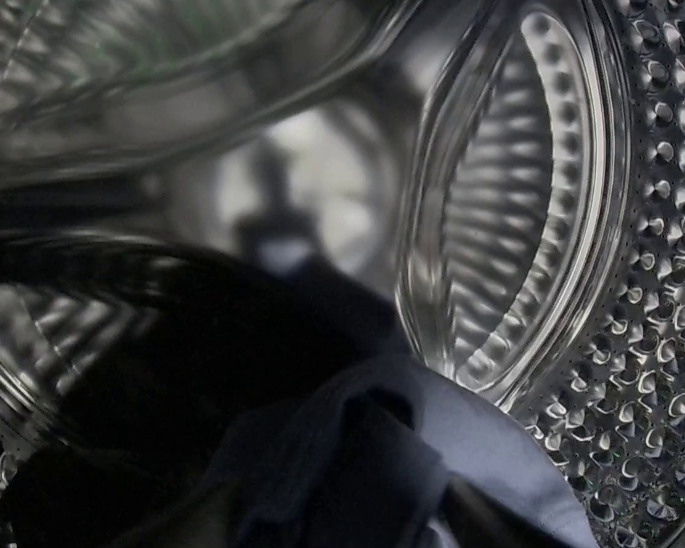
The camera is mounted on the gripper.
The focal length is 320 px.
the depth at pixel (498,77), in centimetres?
about 15.6cm

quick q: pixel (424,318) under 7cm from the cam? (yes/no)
no

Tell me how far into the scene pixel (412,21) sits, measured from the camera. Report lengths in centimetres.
about 12.1cm

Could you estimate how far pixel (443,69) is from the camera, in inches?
about 5.4in

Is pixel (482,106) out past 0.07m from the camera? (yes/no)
yes

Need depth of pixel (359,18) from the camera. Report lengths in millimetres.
about 115mm

